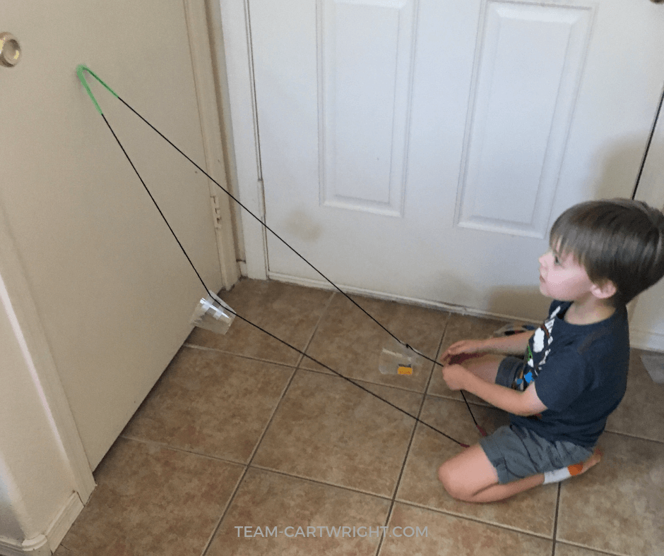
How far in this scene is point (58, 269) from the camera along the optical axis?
1106 millimetres

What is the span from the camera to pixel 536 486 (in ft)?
4.27

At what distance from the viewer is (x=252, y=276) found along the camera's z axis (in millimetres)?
1873

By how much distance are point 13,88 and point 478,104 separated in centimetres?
93

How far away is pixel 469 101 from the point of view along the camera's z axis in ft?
4.64

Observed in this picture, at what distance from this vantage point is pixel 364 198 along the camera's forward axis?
5.36 ft

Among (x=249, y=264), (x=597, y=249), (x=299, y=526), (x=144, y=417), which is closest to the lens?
(x=597, y=249)

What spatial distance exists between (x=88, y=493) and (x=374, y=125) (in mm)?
1010

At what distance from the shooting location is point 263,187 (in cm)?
169

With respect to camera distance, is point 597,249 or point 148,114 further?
point 148,114

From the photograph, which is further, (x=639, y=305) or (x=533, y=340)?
(x=639, y=305)

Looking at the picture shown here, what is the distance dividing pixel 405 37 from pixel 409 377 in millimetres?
777

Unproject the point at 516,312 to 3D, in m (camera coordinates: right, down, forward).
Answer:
(0.48, 0.09, 1.69)

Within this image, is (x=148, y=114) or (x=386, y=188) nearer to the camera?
(x=148, y=114)

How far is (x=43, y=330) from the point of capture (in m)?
1.08

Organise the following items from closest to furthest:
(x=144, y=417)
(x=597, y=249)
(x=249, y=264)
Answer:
(x=597, y=249) < (x=144, y=417) < (x=249, y=264)

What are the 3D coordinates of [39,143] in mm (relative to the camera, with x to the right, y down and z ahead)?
(-464, -214, 1021)

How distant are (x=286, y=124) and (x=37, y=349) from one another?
2.65 ft

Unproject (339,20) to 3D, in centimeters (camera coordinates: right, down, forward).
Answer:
(2, -57, 141)

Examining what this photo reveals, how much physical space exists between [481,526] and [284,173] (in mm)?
949

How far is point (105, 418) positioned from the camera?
1323 mm

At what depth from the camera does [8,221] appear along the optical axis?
3.19 ft

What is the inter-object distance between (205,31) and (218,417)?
88 cm
